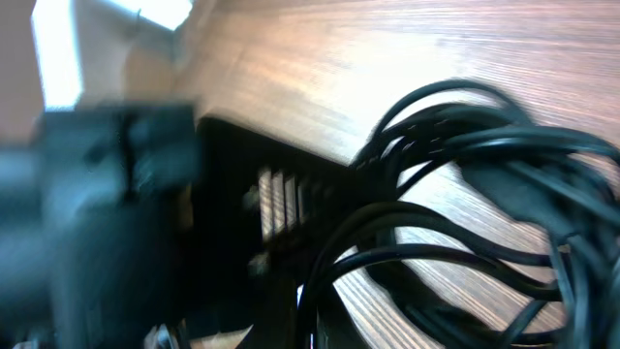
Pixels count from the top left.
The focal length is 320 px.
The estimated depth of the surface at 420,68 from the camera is 30 centimetres.
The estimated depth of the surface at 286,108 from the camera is 42 centimetres.
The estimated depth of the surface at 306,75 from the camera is 42 centimetres.
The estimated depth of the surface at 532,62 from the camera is 23 centimetres.
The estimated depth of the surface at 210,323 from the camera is 9 centimetres.
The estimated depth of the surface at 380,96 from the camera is 32 centimetres.
